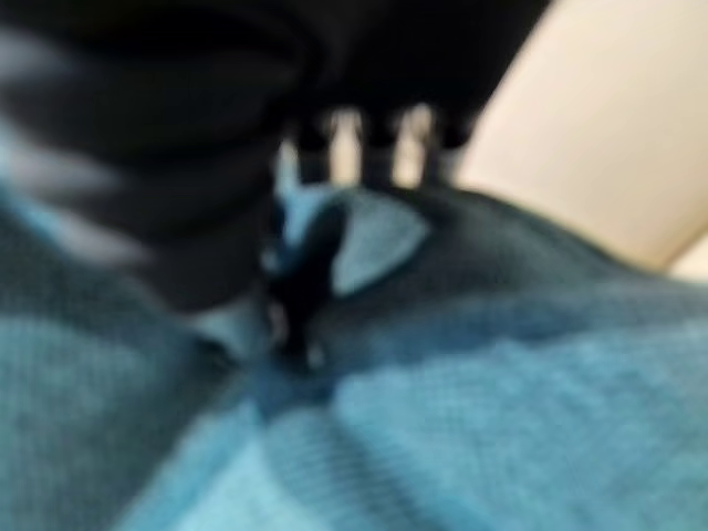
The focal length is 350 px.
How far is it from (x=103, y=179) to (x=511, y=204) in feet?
0.341

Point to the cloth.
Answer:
[497, 422]

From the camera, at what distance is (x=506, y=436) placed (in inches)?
2.76

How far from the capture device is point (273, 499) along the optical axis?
0.070m

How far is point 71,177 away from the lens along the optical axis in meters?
0.053

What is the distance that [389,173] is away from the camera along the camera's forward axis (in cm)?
10.9

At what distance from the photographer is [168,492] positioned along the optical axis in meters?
0.092

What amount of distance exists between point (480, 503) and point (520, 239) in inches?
2.45

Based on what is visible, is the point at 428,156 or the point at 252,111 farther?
the point at 428,156

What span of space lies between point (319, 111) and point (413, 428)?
0.070 m

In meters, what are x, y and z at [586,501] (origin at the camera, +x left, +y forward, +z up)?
(-0.046, 0.064, -0.041)

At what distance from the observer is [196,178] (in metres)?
0.058

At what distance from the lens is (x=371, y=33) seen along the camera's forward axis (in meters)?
0.062

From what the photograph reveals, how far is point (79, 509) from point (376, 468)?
85 mm

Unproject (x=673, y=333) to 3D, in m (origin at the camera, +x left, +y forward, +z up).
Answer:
(-0.069, 0.071, -0.011)

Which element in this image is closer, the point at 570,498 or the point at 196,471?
the point at 570,498

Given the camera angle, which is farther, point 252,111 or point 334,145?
point 334,145

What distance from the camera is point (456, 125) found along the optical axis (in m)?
0.092
